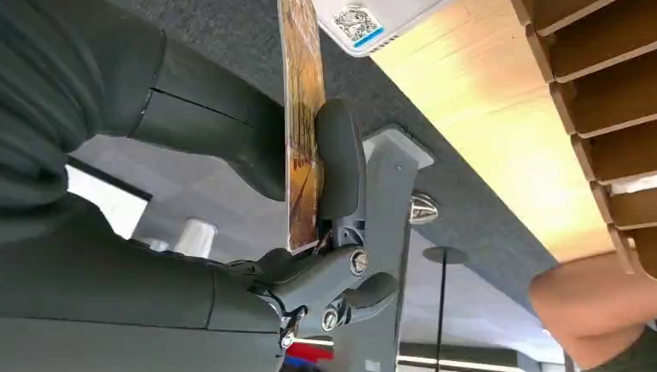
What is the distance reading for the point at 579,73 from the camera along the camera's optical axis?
14.3cm

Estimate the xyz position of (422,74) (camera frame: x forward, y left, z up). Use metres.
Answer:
(0.270, -0.069, 0.081)

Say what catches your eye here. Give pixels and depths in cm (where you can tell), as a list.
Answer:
- card [301, 112]
- sensor [377, 10]: 20.0 cm

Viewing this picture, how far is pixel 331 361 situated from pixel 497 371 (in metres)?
4.540

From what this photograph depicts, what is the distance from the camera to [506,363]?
4.672m

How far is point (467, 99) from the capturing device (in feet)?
0.929

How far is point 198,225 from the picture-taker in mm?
2774

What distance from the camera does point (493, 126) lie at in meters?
0.303

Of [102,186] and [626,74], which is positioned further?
[102,186]

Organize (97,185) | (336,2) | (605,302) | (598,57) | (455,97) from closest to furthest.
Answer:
(598,57), (336,2), (455,97), (605,302), (97,185)

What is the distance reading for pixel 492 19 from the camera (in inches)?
8.89

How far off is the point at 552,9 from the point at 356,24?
10.1 centimetres

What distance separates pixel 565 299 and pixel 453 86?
1.290 feet

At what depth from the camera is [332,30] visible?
0.216 meters

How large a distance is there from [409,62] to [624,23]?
0.446 feet

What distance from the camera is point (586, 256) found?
0.481m

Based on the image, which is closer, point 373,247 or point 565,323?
point 565,323

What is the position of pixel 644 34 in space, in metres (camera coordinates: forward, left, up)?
(0.132, -0.113, 0.054)
